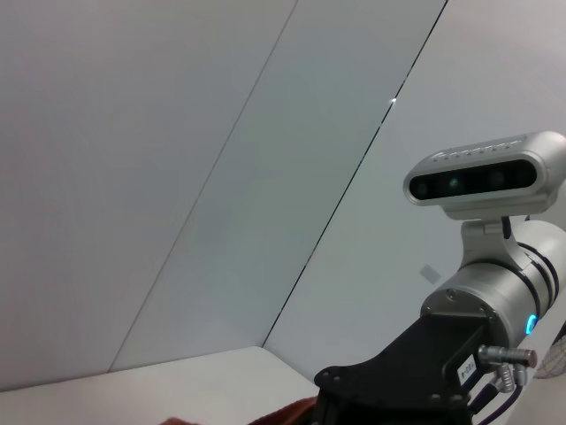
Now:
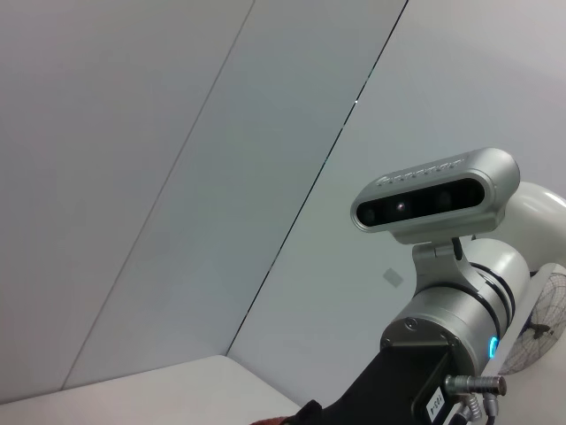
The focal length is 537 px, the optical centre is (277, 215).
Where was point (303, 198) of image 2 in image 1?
[340, 194]
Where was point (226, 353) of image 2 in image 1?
[262, 345]
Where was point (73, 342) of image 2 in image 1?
[121, 326]
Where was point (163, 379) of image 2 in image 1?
[202, 366]
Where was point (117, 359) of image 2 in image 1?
[160, 345]
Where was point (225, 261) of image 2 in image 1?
[263, 254]
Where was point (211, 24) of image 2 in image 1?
[255, 24]
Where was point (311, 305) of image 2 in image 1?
[346, 300]
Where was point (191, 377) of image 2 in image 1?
[229, 366]
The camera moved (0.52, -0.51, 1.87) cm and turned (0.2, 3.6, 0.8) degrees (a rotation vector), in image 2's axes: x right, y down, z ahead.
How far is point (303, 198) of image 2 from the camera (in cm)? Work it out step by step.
Match in image 1: (340, 194)
Lens distortion: small
Corrected for the turn = (340, 194) rotated by (-0.2, -3.6, -0.8) degrees = (306, 195)
Shift in x = 306 − 303 = 3 px, too small to triangulate
Depth by eye ≈ 94.4 cm
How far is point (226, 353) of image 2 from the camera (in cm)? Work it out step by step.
Match in image 1: (262, 345)
Lens distortion: small
Corrected for the turn = (262, 345) rotated by (-0.2, -3.6, -0.8) degrees = (230, 348)
Shift in y = 348 − 353 = -5 px, too small to triangulate
Depth by eye ≈ 96.4 cm
